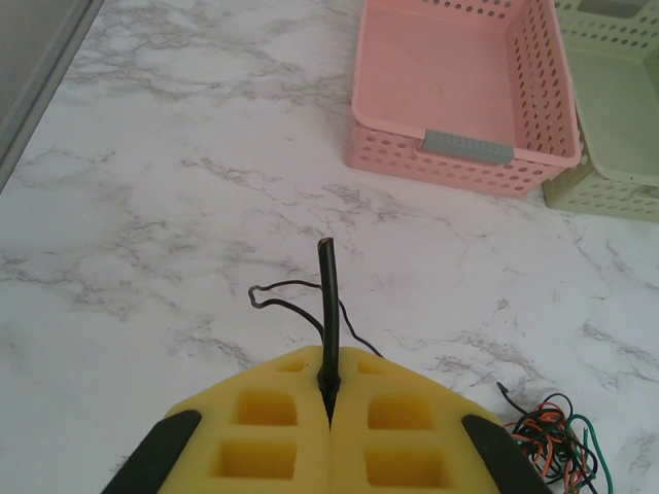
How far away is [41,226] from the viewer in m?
0.34

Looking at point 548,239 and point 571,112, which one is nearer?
point 571,112

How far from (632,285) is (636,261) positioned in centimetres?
3.0

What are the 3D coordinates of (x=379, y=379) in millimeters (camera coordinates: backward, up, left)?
(-75, -25, -10)

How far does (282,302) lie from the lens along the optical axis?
34.5 cm

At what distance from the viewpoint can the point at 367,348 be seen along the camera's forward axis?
13.34 inches

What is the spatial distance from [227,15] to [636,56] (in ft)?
1.81

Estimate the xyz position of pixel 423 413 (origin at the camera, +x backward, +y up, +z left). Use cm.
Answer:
(-6.9, -2.9, -1.7)

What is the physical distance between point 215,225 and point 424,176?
0.21 m

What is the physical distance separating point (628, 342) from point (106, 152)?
529 millimetres

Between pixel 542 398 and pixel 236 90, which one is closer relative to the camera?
pixel 542 398

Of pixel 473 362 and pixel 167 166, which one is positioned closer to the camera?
pixel 473 362

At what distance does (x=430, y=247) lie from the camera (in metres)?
0.39

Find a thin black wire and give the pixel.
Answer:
[327,298]

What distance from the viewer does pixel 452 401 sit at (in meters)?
0.07

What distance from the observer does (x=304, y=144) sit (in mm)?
418

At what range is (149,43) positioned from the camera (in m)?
0.45

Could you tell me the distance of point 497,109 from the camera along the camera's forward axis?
47.6 centimetres
